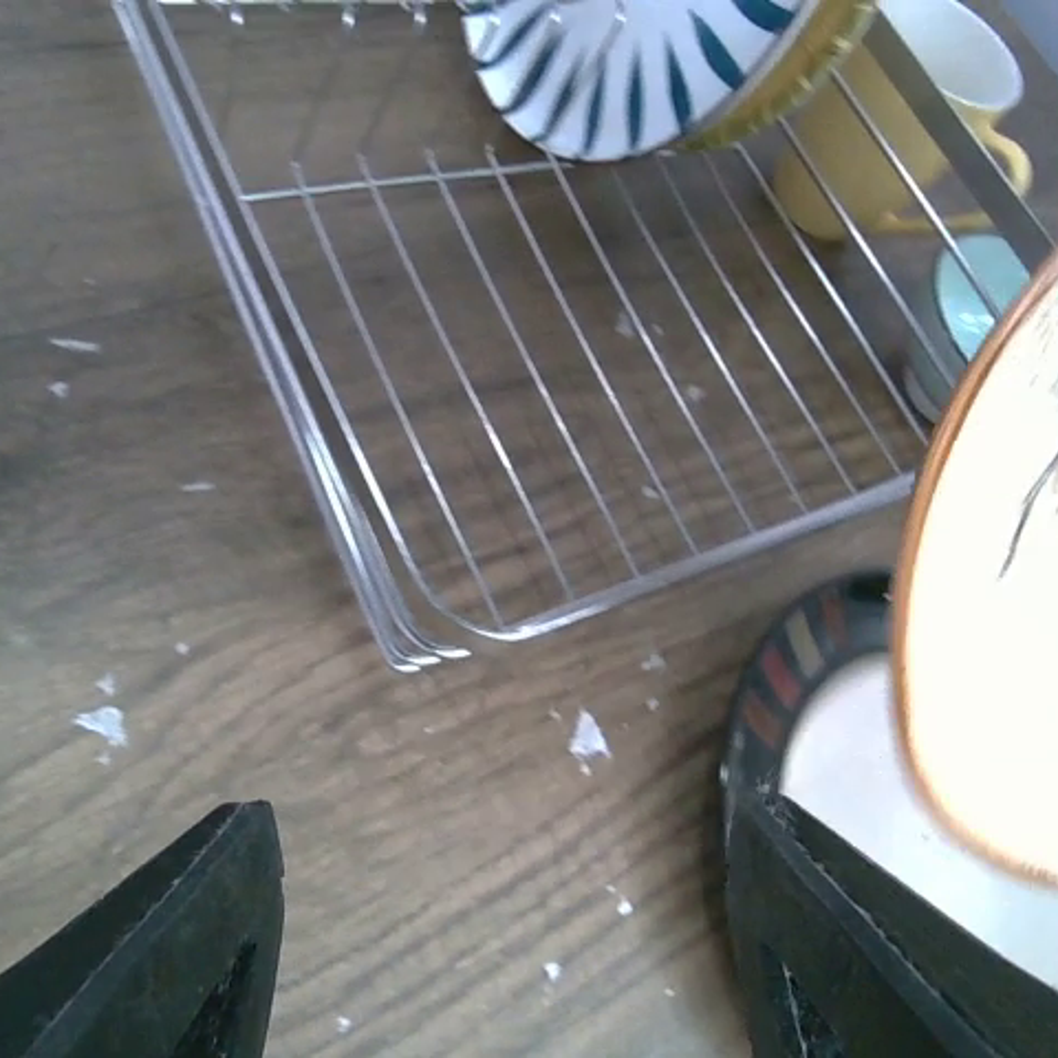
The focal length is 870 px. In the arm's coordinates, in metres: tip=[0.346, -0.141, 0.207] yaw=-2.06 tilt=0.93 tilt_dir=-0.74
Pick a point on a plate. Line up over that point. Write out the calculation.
Plate: at (591, 78)
Spot straight below the gripper: (305, 920)
Error right in the image ≈ 0.085 m
Error up in the image ≈ 0.339 m
Image right, in the arm's axes = (cos(yaw), sin(yaw)) = (cos(-2.06), sin(-2.06)) = (-0.470, -0.883)
Image up, in the arm's axes = (-sin(yaw), cos(yaw)) = (0.883, -0.470)
Move = error right × image right + error up × image up = 0.085 × (-0.470, -0.883) + 0.339 × (0.883, -0.470) = (0.259, -0.234) m
Target = tip + move = (0.346, -0.141) + (0.259, -0.234) = (0.605, -0.375) m
Length of the move = √(0.259² + (-0.234)²) = 0.349 m
Lined up to begin with (within 0.02 m)? 0.349 ≥ 0.02, so no
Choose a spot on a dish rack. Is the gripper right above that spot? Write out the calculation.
Dish rack: at (571, 386)
Spot straight below the gripper: (305, 920)
Error right in the image ≈ 0.095 m
Error up in the image ≈ 0.215 m
Image right, in the arm's axes = (cos(yaw), sin(yaw)) = (cos(-2.06), sin(-2.06)) = (-0.470, -0.883)
Image up, in the arm's axes = (-sin(yaw), cos(yaw)) = (0.883, -0.470)
Move = error right × image right + error up × image up = 0.095 × (-0.470, -0.883) + 0.215 × (0.883, -0.470) = (0.145, -0.185) m
Target = tip + move = (0.346, -0.141) + (0.145, -0.185) = (0.491, -0.326) m
Length of the move = √(0.145² + (-0.185)²) = 0.235 m
Lined up (within 0.02 m)? 0.235 ≥ 0.02, so no
